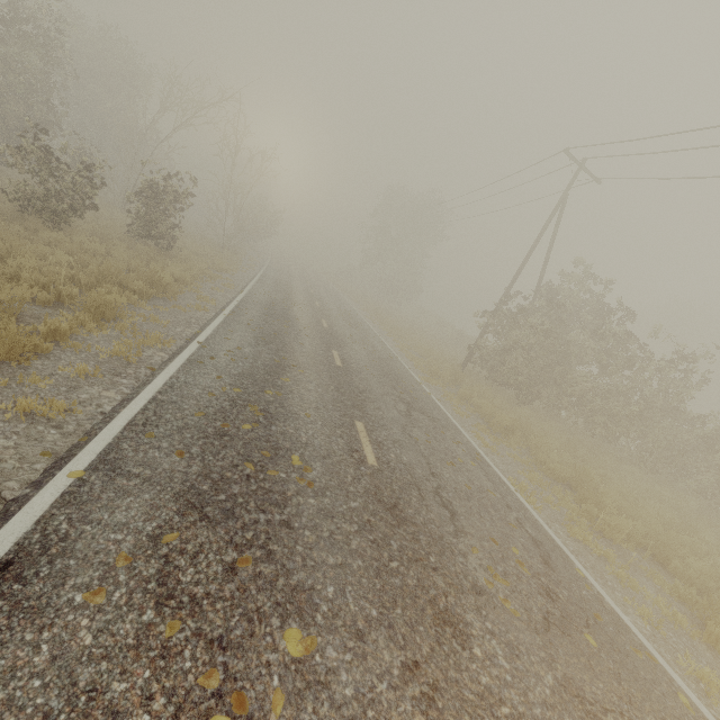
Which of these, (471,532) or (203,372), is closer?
(471,532)

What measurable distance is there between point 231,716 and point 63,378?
16.1 feet

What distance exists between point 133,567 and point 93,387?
3.37 meters

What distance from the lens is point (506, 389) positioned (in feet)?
66.5

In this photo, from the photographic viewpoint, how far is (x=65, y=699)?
6.80 feet

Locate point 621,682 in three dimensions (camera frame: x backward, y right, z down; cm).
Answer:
(-389, 283, 348)

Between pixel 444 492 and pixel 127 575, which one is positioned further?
pixel 444 492

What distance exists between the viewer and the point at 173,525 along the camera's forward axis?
341cm

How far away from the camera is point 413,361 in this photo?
1775 centimetres

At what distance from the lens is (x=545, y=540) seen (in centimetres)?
618

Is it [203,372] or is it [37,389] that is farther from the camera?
[203,372]

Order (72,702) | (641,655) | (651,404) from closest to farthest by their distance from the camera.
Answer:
1. (72,702)
2. (641,655)
3. (651,404)

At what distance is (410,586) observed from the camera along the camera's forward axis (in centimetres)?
383

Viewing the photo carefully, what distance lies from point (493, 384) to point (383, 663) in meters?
18.3

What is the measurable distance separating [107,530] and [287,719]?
2.08 metres

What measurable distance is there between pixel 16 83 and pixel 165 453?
75.9 feet

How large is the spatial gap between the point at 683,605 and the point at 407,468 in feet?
18.3

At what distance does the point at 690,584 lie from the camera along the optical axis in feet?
24.4

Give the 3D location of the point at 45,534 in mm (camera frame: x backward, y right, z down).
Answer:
(-2908, -2540, 1413)

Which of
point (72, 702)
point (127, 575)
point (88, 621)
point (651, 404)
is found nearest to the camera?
point (72, 702)

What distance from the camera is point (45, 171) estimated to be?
11.6 metres

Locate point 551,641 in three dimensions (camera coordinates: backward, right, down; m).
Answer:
(-3.97, 2.12, 3.11)
